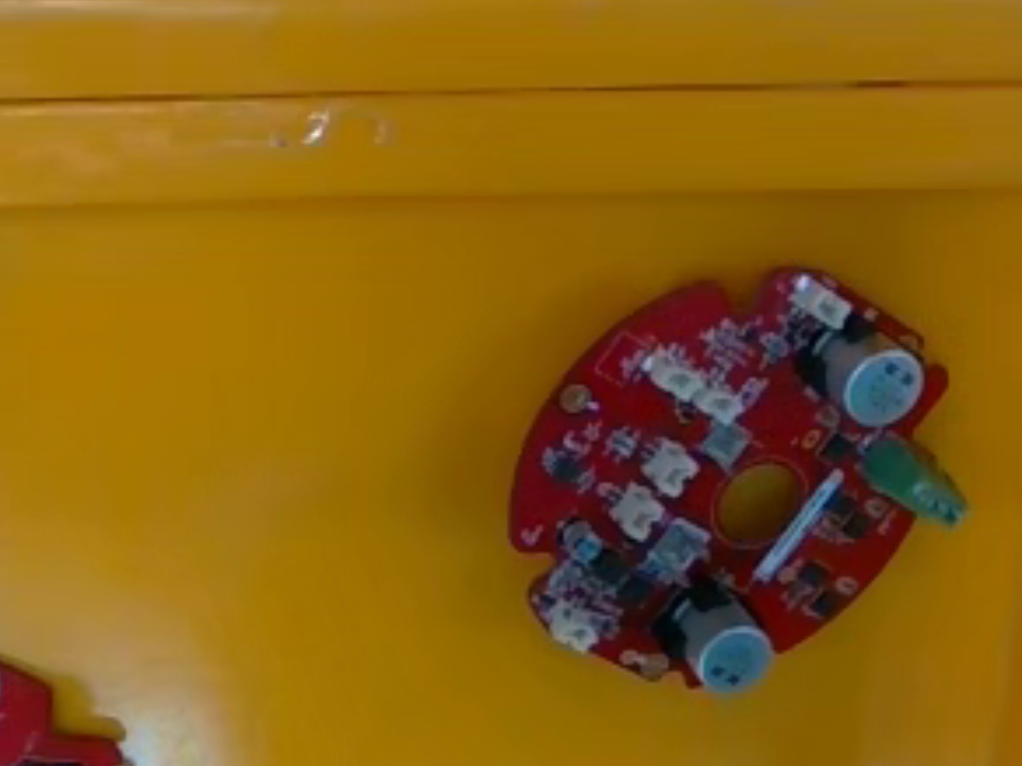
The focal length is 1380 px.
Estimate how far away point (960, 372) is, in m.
0.281
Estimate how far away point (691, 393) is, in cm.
26.3
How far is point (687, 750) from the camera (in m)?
0.306
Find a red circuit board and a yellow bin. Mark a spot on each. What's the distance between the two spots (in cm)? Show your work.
Red circuit board: at (631, 491), depth ≈ 27.1 cm
Yellow bin: at (162, 141), depth ≈ 19.7 cm
Difference across the image ≈ 10.4 cm
Depth difference = 27.1 - 19.7 = 7.4 cm
Straight-line distance = sqrt(difference across the image^2 + depth difference^2) = sqrt(10.4^2 + 7.4^2) = 12.8 cm
